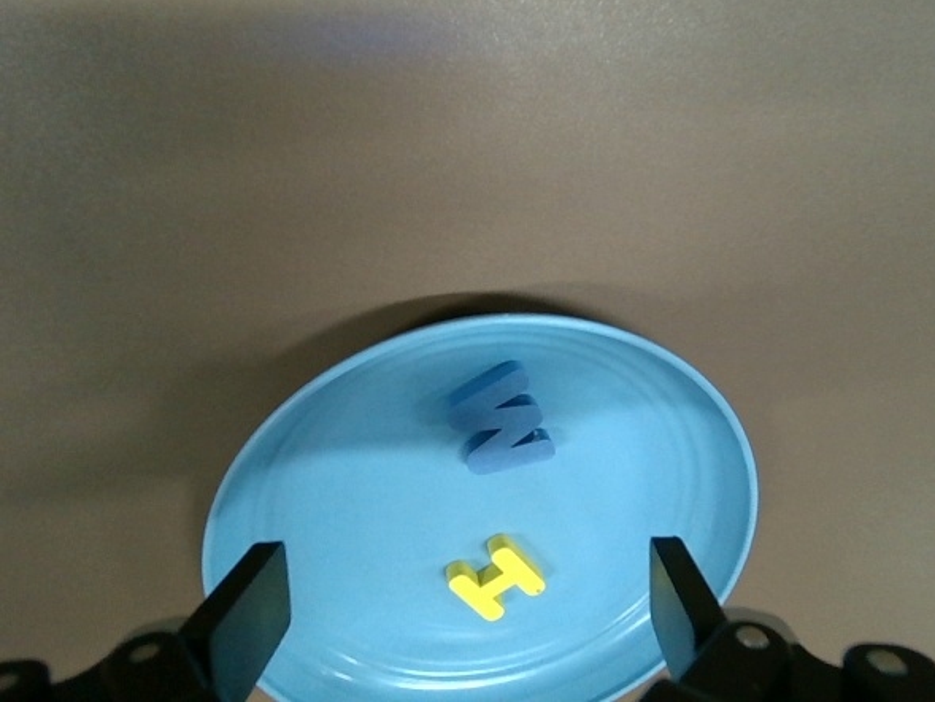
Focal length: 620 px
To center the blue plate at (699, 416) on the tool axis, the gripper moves 7.8 centimeters to the right and 2.0 centimeters up.
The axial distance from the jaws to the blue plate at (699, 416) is 5.7 centimeters.
